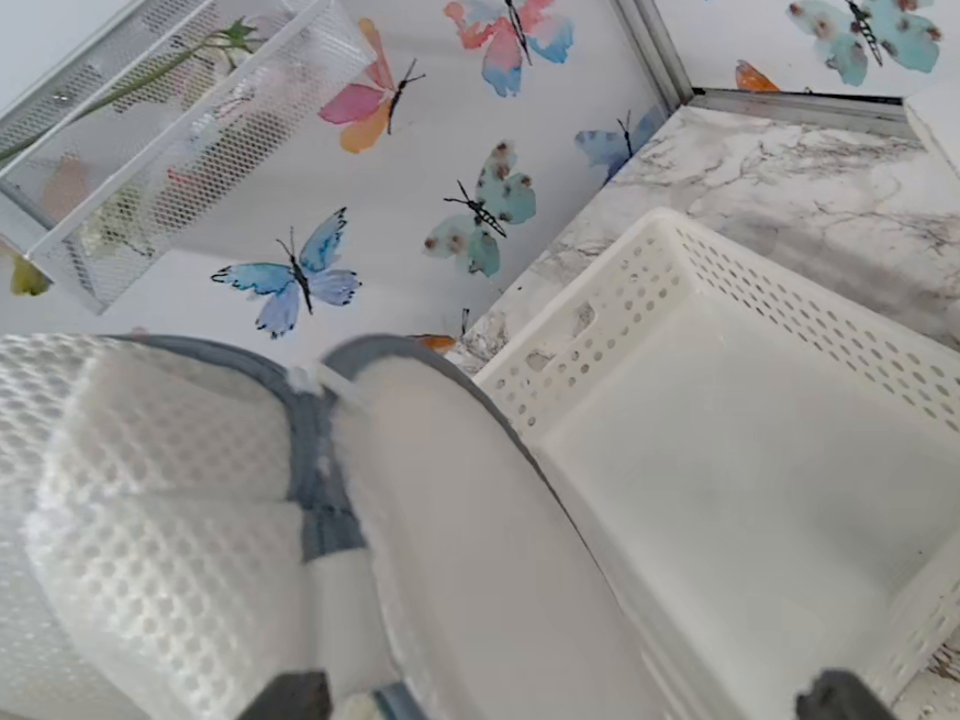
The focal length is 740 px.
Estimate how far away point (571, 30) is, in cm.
82.9
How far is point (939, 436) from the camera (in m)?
0.433
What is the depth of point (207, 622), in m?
0.131
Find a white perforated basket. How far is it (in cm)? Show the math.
Pixel: (803, 477)
Opposite edges: (532, 322), (923, 664)
Size in pixels = sqrt((923 - 532)^2 + (664 - 322)^2) = 519 px
True size ≈ 33.4 cm
Distance from the camera = focal length * true size / size in pixels = 740 * 33.4 / 519 = 47.6 cm
